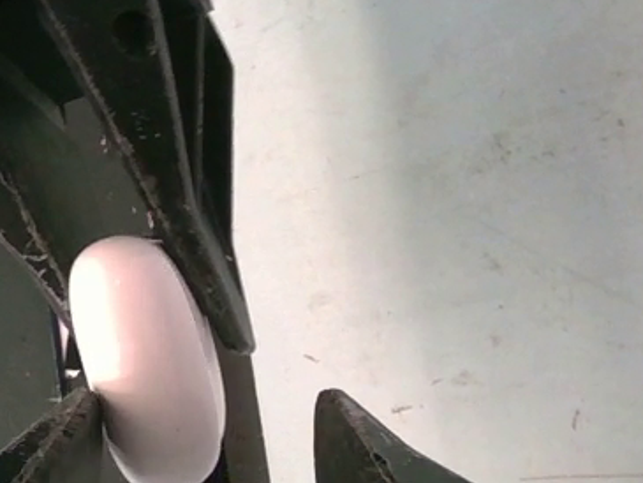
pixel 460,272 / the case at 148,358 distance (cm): 16
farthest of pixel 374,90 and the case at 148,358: pixel 374,90
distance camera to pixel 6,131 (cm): 16
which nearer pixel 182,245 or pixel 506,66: pixel 182,245
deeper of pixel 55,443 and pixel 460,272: pixel 460,272
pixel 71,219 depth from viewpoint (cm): 18
